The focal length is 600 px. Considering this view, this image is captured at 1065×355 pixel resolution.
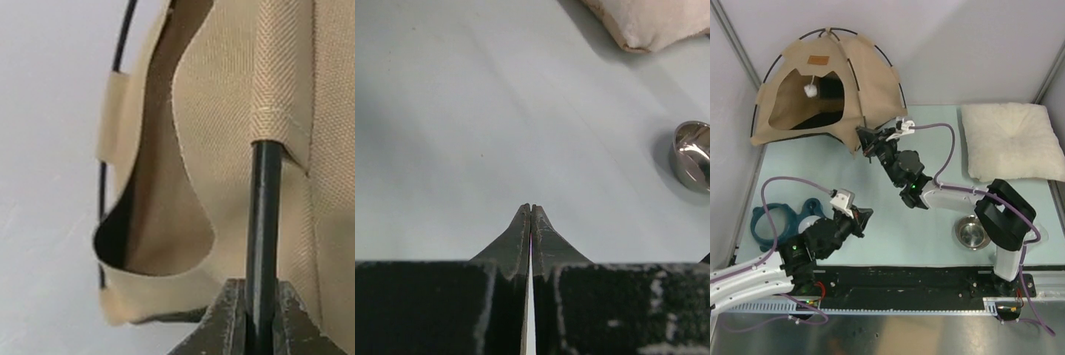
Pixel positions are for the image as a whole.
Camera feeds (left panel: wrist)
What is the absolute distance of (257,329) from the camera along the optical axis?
110 millimetres

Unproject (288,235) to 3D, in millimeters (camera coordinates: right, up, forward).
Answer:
(24, -13, 130)

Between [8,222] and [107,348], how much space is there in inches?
6.40

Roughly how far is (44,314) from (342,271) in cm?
51.2

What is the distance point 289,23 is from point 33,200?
0.510 metres

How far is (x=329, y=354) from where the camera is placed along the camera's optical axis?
0.092 m

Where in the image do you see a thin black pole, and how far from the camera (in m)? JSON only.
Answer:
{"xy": [263, 217], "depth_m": 0.117}

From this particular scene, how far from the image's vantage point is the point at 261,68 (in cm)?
12.4

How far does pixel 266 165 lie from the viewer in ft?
0.384

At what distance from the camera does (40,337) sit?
59.9cm

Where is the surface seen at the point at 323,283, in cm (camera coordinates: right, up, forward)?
(3.3, -2.4, 13.2)

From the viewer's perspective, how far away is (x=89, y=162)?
0.635 metres

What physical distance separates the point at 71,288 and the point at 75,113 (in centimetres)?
17.6

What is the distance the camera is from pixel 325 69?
0.133 m

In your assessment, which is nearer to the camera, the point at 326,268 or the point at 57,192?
the point at 326,268

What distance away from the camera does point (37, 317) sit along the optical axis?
1.969 ft
